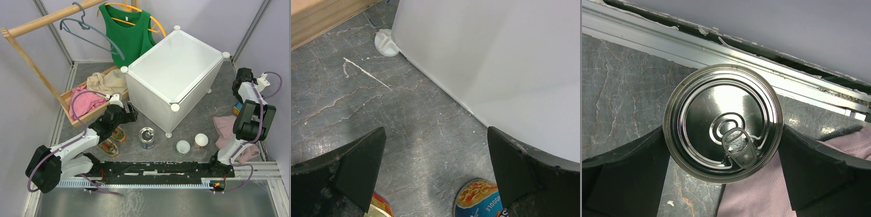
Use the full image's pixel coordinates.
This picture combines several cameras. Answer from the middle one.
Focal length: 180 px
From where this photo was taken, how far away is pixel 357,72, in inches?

8.6 inches

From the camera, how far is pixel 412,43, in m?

0.202 meters

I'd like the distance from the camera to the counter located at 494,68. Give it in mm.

161 millimeters

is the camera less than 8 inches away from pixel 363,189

yes

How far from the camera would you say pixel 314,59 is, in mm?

202 millimeters

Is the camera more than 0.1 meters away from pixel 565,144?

yes

